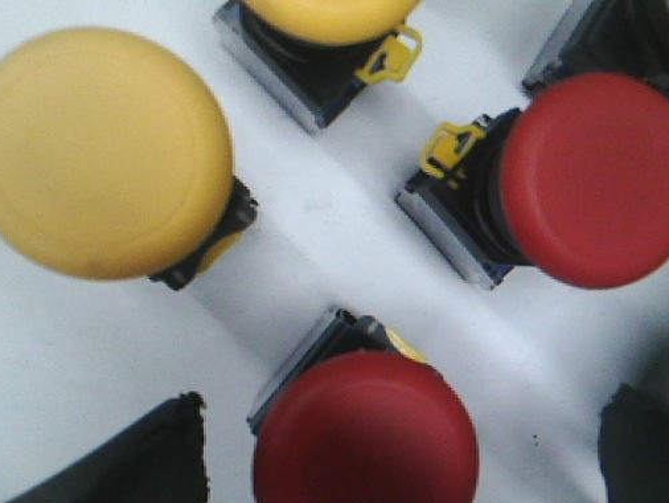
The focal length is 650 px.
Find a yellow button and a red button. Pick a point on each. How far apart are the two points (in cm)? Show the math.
Yellow button: at (105, 154), depth ≈ 9.7 cm
Red button: at (365, 465), depth ≈ 10.7 cm
Offset in the image plane ≈ 6.2 cm
Depth offset = 10.7 - 9.7 = 1.0 cm
Distance = sqrt(offset in the image plane^2 + depth offset^2) = sqrt(6.2^2 + 1.0^2) = 6.3 cm
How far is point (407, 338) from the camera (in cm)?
18.4
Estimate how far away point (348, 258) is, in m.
0.18
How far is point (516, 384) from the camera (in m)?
0.19
